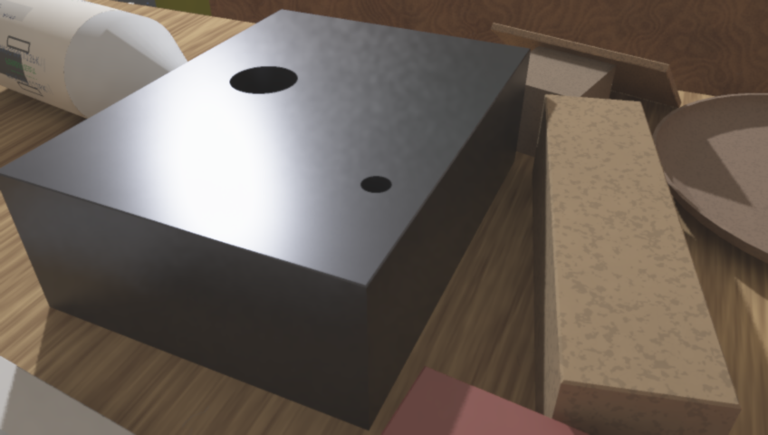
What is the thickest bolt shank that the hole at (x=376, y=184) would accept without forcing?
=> roughly 0.011 meters
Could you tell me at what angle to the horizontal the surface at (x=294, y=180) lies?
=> roughly 0°
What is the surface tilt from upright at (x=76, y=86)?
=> roughly 6°
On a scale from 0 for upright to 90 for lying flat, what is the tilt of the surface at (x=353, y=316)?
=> roughly 0°
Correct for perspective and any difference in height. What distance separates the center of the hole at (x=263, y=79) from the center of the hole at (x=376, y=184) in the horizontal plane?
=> roughly 0.104 meters
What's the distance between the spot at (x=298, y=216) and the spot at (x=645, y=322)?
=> roughly 0.115 meters
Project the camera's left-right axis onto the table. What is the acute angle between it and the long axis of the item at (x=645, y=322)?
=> roughly 80°
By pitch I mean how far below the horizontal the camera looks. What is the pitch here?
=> roughly 36°
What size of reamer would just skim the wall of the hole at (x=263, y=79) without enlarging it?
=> roughly 0.032 meters
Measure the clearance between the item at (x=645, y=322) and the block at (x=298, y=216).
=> roughly 0.012 meters
